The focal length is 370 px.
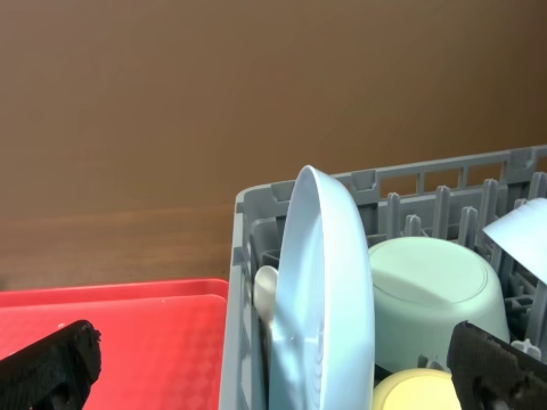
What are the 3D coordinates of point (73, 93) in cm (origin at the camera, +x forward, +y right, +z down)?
(59.7, -32.6, -18.1)

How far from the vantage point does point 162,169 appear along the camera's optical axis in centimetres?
63.8

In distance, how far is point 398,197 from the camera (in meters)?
0.42

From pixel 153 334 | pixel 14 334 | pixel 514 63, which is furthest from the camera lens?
pixel 514 63

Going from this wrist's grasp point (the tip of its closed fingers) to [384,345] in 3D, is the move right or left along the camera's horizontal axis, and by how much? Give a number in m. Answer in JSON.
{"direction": "right", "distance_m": 0.074}

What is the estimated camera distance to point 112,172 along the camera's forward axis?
2.130ft

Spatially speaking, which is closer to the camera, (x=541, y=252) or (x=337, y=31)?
(x=541, y=252)

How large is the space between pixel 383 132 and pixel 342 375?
51.3 centimetres

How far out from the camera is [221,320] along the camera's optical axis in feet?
1.25

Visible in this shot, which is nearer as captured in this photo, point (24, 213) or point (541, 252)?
point (541, 252)

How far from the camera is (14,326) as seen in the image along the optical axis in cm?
41.7

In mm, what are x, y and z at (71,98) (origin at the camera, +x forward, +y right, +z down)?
(600, -331, -174)

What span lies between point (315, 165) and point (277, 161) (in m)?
0.06

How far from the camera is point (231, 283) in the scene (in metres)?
0.27

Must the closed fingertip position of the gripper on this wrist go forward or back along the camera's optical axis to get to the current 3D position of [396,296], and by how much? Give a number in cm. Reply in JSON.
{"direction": "forward", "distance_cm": 15.0}

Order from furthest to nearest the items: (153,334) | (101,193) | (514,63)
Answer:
(101,193) > (514,63) > (153,334)

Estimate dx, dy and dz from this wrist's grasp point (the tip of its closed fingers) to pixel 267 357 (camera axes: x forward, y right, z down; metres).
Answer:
(0.191, -0.005, 0.083)

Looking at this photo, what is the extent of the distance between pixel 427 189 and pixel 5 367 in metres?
0.45

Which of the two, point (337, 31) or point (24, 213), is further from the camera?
point (24, 213)

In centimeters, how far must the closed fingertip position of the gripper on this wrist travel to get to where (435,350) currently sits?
17.7

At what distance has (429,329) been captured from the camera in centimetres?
22.9

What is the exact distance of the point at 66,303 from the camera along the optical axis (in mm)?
443

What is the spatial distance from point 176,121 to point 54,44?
0.22 meters

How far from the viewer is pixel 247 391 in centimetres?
21.1

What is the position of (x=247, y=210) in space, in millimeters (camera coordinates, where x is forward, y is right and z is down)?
(412, -28, 6)

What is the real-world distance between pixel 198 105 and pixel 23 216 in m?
0.42

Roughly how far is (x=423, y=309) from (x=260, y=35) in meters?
0.45
